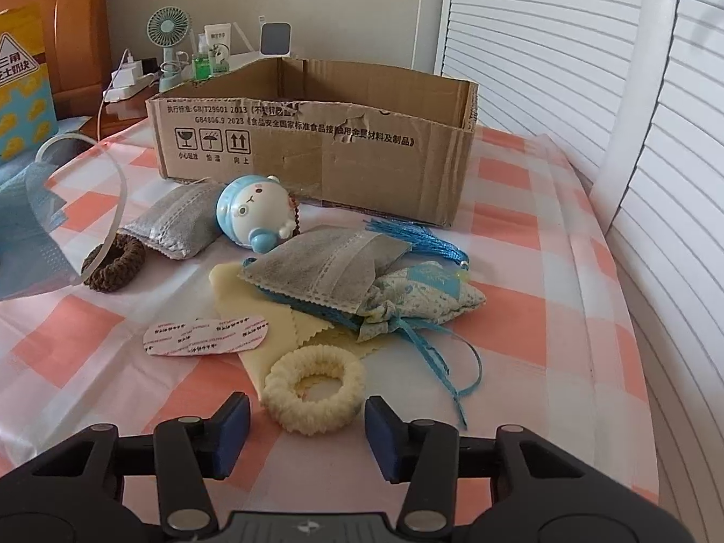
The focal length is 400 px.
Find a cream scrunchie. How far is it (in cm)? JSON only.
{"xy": [335, 411], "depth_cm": 15.8}
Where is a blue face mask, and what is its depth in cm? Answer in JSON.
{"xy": [12, 222], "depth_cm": 13.6}
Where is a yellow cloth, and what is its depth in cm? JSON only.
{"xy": [293, 329], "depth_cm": 19.1}
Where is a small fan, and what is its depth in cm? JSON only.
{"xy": [167, 28], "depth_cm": 69.9}
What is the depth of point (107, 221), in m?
0.289
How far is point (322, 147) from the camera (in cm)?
26.0
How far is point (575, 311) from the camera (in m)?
0.213
